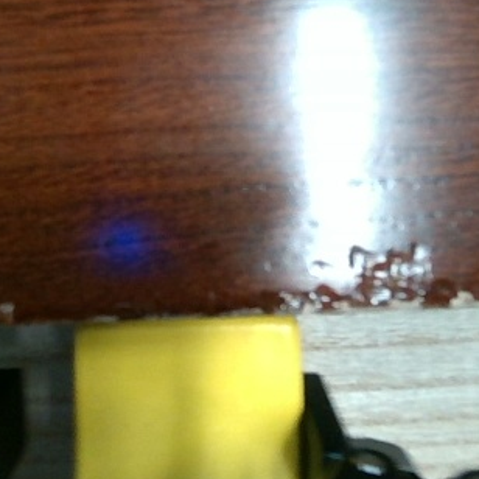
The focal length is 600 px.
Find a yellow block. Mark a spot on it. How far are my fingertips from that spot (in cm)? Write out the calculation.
Where the fingertips would meet: at (163, 398), depth ≈ 16.4 cm
Yellow block: at (187, 403), depth ≈ 12.8 cm
Forward = object depth - fingertip depth = 12.8 - 16.4 = -3.6 cm
Right of the fingertips ≈ 0.7 cm
Down from the fingertips ≈ -1.2 cm
Total distance = sqrt(forward^2 + right^2 + down^2) = sqrt((-3.6)^2 + 0.7^2 + (-1.2)^2) = 3.9 cm
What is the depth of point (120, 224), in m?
0.090
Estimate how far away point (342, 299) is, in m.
0.093
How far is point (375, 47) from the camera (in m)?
0.094
